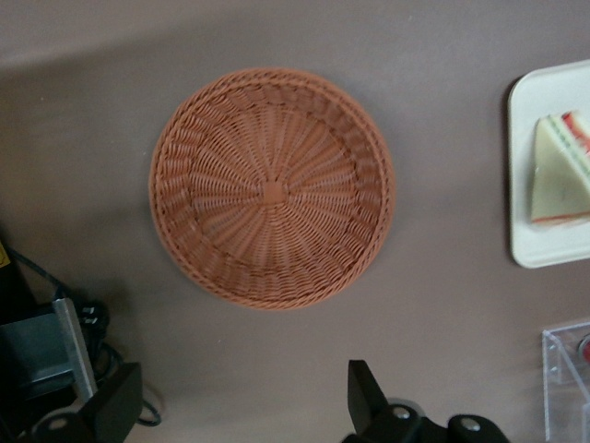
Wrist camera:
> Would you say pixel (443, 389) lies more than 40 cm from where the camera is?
yes
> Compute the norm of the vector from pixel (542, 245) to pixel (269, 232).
about 39.1 cm
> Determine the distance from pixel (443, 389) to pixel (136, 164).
about 57.5 cm
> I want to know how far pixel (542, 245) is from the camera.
about 51.0 cm
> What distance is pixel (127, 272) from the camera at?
about 50.6 cm
